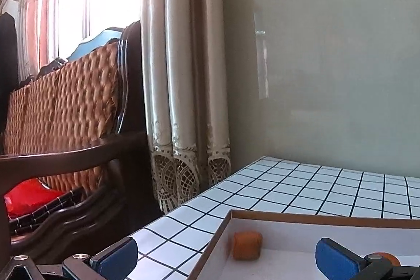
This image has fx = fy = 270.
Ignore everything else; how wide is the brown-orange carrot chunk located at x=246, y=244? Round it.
Best guess: 3 cm.

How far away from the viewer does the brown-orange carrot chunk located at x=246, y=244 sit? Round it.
Close to 27 cm.

